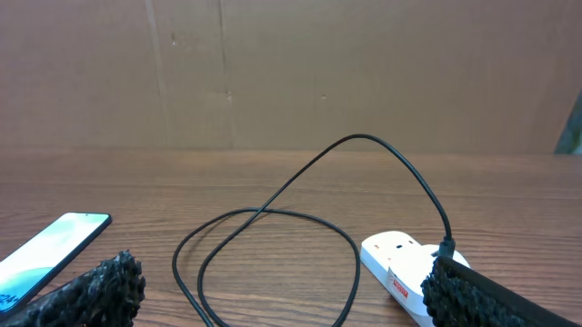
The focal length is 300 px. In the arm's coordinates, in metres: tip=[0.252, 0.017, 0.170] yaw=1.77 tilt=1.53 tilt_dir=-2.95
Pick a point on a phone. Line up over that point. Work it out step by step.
Phone: at (35, 262)
Where the gripper would land: below the image
Offset right in the image ≈ -0.297 m
Offset up in the image ≈ 0.180 m
Image right, in the arm's axes = (cos(yaw), sin(yaw)) = (cos(1.77), sin(1.77)) = (-0.198, 0.980)
Image up, in the arm's axes = (-sin(yaw), cos(yaw)) = (-0.980, -0.198)
Move = offset right × image right + offset up × image up = -0.297 × (-0.198, 0.980) + 0.180 × (-0.980, -0.198) = (-0.118, -0.327) m
New position = tip + move = (0.252, 0.017) + (-0.118, -0.327) = (0.134, -0.310) m
Distance to move = √((-0.118)² + (-0.327)²) = 0.348 m
Lined up to begin with (within 0.02 m)? 0.348 ≥ 0.02, so no
